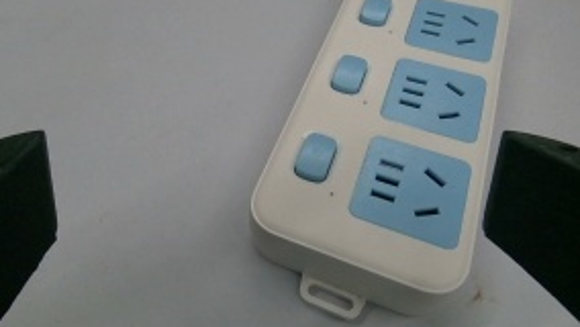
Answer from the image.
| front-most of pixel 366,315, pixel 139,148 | pixel 366,315 |
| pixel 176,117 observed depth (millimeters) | 203 |
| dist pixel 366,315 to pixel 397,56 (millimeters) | 101 |
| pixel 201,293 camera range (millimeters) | 162 |
